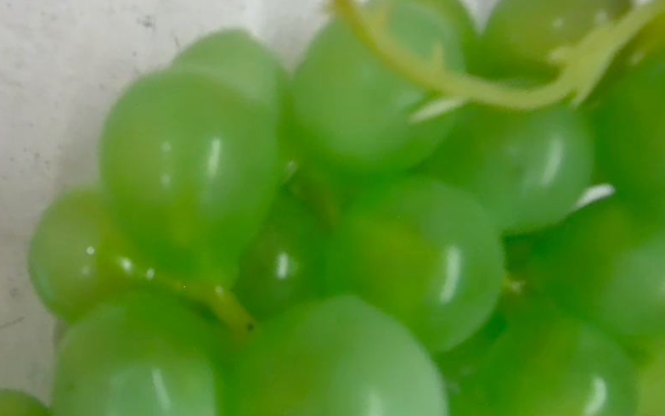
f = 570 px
(1) From this vantage point, how far off is the spot at (629, 310)?
A) 8cm
B) 2cm
C) 4cm
Solution: A
(2) Tell me the distance from the viewpoint to the spot at (488, 184).
A) 8cm
B) 16cm
Solution: A
(3) How far apart, point to point, are the spot at (578, 25) and the spot at (629, 310)?
A) 3cm
B) 7cm
Solution: A
